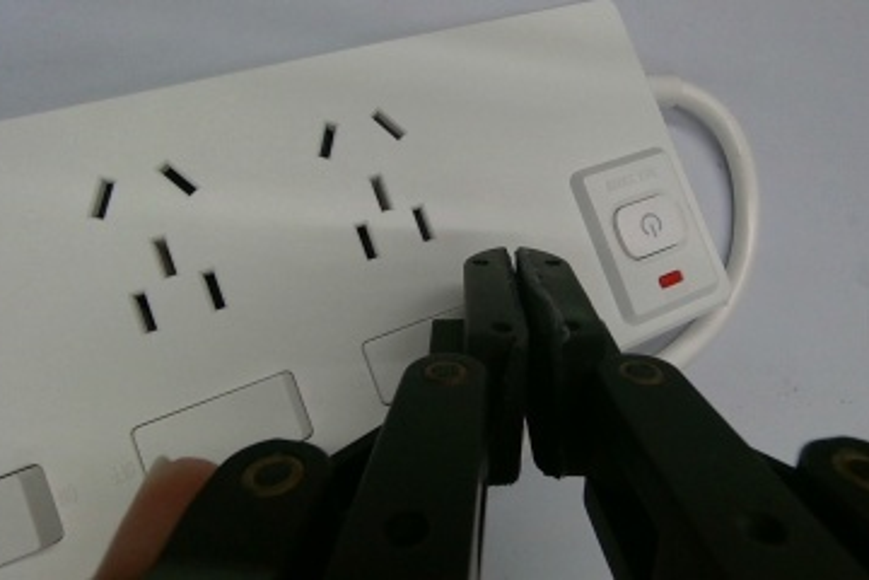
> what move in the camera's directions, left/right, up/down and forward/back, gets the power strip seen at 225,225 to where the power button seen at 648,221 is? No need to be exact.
91mm right, 4mm up, 20mm forward
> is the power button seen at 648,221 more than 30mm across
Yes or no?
no
